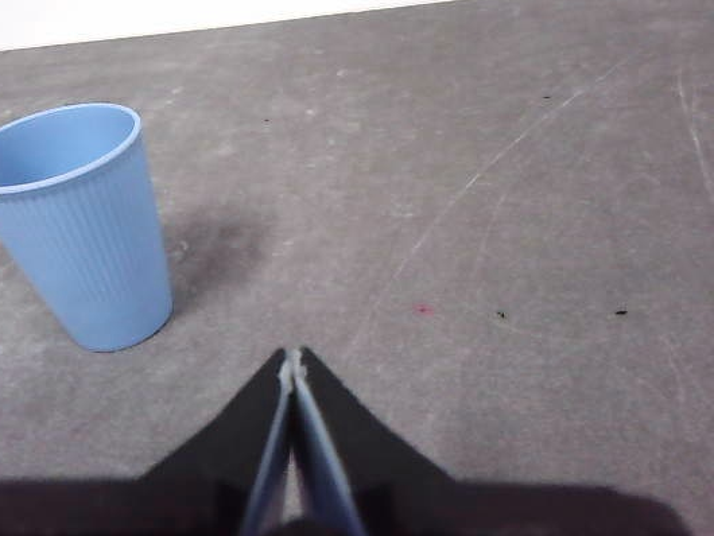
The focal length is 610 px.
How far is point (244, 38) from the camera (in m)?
0.71
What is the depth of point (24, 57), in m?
0.79
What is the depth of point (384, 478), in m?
0.08
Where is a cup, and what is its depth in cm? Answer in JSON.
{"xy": [57, 179], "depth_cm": 24.1}
